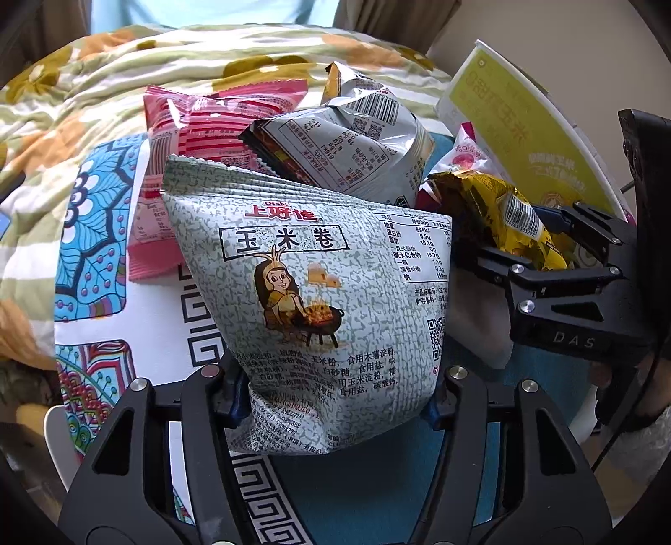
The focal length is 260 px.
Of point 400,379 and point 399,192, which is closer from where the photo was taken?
point 400,379

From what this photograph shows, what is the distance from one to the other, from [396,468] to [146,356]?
0.528 ft

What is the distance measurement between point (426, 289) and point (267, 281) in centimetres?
5.4

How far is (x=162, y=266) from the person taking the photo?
5.02 inches

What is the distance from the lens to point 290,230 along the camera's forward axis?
0.244ft

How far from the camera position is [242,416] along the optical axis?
68 millimetres

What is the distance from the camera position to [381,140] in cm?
12.5

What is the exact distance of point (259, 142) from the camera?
9.8 centimetres

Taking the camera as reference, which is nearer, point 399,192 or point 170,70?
point 399,192

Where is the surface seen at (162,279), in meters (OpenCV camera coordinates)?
(-0.103, 0.013, 0.129)

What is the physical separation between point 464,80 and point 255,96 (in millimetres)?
252

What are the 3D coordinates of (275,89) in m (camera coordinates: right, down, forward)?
(-0.038, -0.106, 0.135)

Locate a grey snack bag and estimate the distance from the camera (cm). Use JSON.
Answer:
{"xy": [318, 302], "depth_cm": 7.0}

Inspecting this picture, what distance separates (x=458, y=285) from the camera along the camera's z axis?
0.15 m

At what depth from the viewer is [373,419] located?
0.07 meters

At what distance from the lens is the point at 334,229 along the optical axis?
3.14 inches

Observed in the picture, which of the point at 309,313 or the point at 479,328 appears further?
the point at 479,328

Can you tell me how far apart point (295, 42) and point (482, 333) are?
881 millimetres
